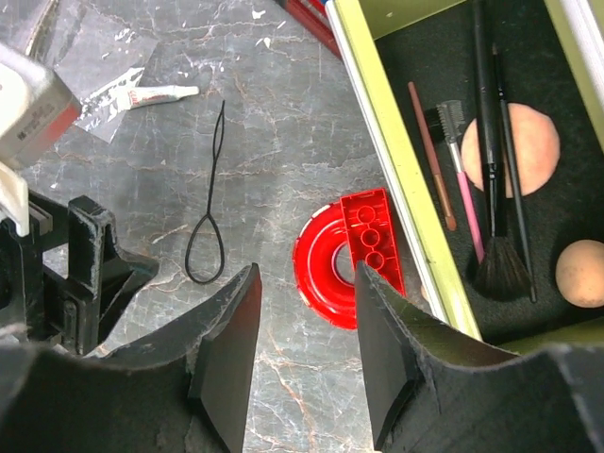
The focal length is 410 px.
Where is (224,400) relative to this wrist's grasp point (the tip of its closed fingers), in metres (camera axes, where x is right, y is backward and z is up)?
(-0.018, 0.066, -0.018)

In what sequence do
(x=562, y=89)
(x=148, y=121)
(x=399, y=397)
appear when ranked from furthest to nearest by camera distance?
(x=148, y=121), (x=562, y=89), (x=399, y=397)

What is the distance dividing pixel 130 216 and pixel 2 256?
0.148 m

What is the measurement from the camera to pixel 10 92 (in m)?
0.162

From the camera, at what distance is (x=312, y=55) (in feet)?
1.038

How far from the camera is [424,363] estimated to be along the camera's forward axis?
6.2 cm

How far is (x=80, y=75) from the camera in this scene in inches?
14.11

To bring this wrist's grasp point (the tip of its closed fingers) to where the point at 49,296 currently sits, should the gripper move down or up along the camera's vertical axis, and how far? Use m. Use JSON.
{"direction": "down", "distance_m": 0.021}

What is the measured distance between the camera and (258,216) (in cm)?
31.9

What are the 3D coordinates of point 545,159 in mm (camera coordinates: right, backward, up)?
(150, -246, 41)

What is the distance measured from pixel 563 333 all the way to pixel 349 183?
6.70 inches

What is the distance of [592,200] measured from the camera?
0.823ft

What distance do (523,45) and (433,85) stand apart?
0.062 meters

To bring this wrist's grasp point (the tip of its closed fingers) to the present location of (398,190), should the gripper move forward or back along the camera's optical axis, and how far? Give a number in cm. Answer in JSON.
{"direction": "forward", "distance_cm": 7.9}

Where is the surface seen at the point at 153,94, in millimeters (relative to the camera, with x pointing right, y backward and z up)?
(-120, -332, 106)

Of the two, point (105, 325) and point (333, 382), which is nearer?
point (105, 325)

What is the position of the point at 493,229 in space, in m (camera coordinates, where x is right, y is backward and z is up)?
(0.115, -0.241, -0.002)

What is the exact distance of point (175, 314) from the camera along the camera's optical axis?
12.98 inches

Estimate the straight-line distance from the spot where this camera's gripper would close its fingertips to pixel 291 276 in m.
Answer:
0.164

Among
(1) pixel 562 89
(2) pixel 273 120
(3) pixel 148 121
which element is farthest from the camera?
(3) pixel 148 121

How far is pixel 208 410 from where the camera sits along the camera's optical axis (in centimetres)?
7.0

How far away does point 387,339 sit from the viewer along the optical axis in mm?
84

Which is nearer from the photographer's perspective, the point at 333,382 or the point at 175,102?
the point at 333,382

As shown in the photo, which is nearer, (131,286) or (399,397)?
(399,397)

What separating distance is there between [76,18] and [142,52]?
0.075m

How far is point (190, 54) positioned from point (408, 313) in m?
0.316

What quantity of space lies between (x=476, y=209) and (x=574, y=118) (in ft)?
0.275
